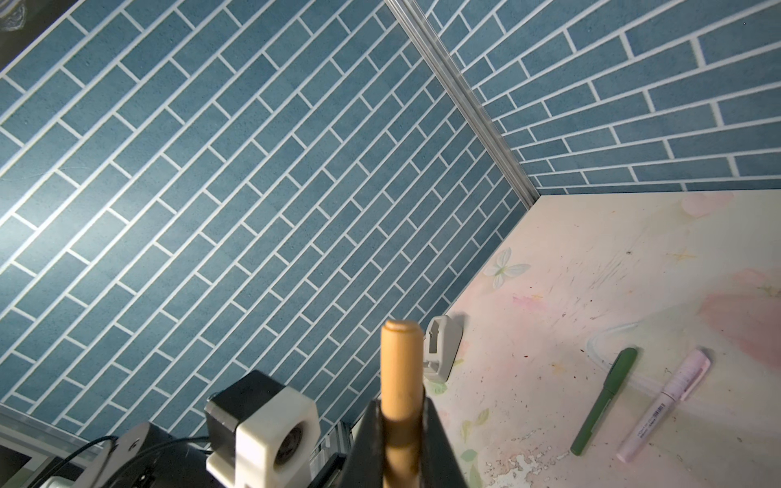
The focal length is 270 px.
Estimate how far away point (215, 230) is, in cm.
53.5
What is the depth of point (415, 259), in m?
0.682
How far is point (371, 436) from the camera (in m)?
0.075
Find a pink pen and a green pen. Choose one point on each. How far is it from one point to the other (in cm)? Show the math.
Pink pen: at (695, 364), depth ≈ 29.2 cm
Green pen: at (625, 360), depth ≈ 34.0 cm
Difference across the image ≈ 3.9 cm
Depth difference = 34.0 - 29.2 = 4.8 cm
Total distance = √(difference across the image² + depth difference²) = √(3.9² + 4.8²) = 6.2 cm
